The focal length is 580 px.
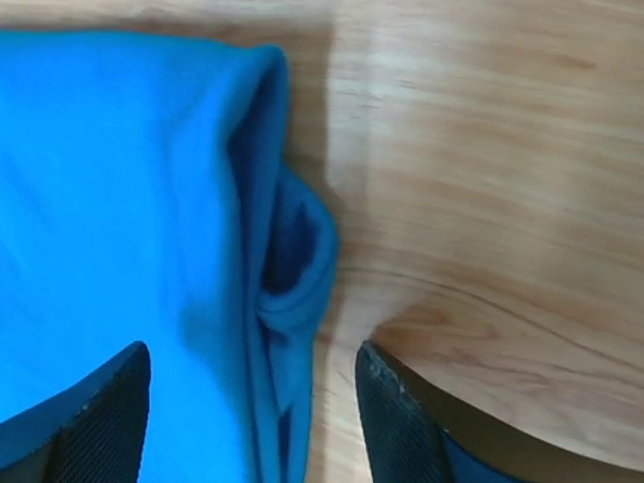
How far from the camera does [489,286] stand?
127 millimetres

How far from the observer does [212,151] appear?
0.117m

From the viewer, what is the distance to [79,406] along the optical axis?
96 millimetres

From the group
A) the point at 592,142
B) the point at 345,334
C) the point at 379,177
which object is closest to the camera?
the point at 592,142

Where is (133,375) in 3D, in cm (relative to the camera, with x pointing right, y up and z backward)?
(-4.2, -3.0, -12.4)

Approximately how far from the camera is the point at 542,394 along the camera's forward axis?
0.433 ft

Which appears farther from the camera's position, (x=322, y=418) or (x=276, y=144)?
(x=322, y=418)

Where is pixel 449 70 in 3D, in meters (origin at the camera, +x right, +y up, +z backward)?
(0.024, 0.032, -0.113)

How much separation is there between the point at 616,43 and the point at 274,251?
0.254 ft

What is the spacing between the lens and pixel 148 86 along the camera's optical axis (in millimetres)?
122

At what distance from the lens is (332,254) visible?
0.133 m

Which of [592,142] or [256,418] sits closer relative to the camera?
[592,142]

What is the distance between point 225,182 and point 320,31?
0.036 meters

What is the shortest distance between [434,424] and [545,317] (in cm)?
4.4

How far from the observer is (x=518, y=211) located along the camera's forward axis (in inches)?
4.65

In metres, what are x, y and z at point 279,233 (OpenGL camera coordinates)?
(-0.010, 0.002, -0.135)

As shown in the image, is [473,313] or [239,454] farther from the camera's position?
[239,454]

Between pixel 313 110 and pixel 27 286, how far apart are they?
11.2cm

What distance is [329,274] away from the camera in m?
0.135

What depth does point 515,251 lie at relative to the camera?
122 millimetres

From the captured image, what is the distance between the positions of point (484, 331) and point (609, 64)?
0.059m

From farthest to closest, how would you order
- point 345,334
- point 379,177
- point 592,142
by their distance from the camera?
1. point 345,334
2. point 379,177
3. point 592,142

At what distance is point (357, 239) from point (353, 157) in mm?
20
